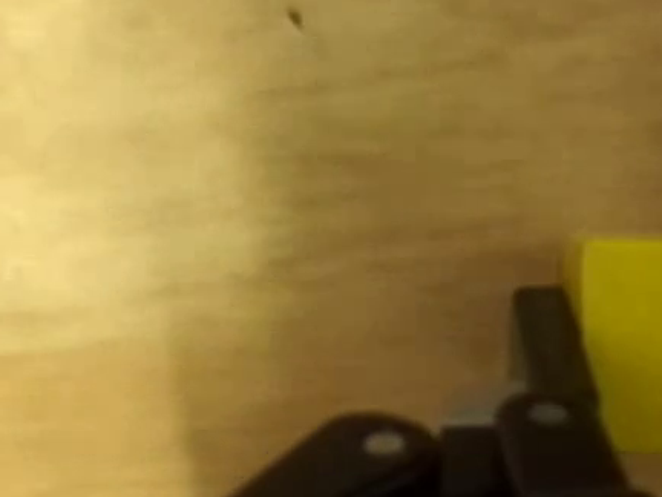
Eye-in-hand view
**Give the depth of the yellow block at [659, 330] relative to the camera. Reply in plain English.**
Along the camera's viewing axis, the yellow block at [659, 330] is 14 cm out.

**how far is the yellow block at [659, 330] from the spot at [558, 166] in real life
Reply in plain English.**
The direct distance between the spot at [558, 166] and the yellow block at [659, 330] works out to 3 cm.

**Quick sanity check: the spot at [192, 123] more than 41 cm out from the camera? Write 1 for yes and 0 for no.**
0

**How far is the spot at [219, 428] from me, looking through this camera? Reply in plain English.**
The distance from the camera to the spot at [219, 428] is 18 cm.

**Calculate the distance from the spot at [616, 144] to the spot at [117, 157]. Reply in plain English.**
The distance separating the spot at [616, 144] and the spot at [117, 157] is roughly 8 cm.

